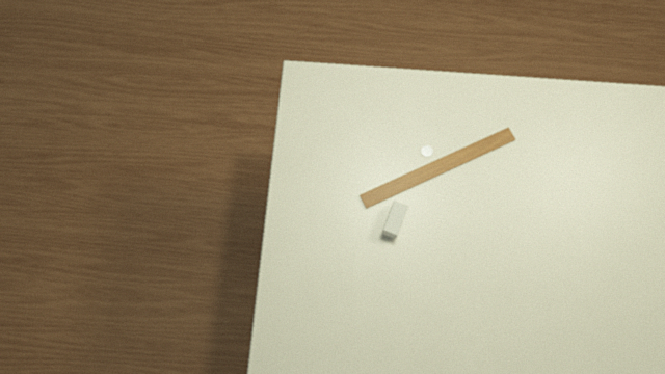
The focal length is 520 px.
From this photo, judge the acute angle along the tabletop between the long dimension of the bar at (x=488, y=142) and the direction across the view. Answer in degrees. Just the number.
25
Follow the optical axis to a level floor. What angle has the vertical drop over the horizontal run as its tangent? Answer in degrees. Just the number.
74
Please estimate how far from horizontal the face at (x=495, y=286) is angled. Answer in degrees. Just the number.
0
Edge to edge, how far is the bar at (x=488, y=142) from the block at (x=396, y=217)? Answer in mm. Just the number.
12
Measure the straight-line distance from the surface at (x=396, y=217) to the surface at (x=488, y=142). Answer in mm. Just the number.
215
